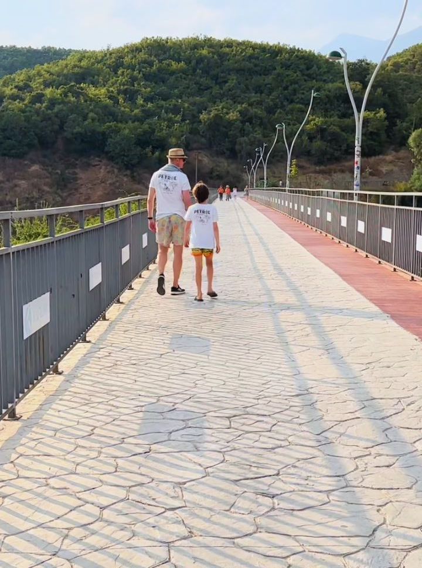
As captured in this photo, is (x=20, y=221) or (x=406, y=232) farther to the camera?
(x=406, y=232)

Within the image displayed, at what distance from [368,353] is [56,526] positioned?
3993 mm

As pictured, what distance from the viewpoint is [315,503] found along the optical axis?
3.45 meters

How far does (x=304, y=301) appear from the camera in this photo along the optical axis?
9734mm

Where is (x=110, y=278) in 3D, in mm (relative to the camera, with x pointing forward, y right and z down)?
(8766, -1178, -65)

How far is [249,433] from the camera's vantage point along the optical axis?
14.6 ft

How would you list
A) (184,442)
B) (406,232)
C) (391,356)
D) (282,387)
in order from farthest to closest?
(406,232) → (391,356) → (282,387) → (184,442)

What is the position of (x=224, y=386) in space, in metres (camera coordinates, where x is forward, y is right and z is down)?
(5.52, 0.10, 0.76)

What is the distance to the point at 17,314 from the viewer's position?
15.3ft

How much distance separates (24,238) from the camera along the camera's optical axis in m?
6.38

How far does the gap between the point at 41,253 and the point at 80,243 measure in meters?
1.45

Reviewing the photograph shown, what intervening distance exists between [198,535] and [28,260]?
2.45 m

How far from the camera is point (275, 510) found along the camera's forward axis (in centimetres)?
337

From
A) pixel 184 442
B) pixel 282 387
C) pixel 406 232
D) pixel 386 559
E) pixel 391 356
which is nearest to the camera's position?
pixel 386 559

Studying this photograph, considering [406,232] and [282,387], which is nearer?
[282,387]

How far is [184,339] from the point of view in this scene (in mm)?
7227

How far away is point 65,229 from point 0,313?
320cm

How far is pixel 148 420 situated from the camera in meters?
4.71

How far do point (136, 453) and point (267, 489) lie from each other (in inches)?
33.3

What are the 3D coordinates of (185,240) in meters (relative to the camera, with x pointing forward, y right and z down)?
(9.60, -0.33, -0.56)

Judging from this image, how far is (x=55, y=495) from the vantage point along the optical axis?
3.54 metres

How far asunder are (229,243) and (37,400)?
14.7 m
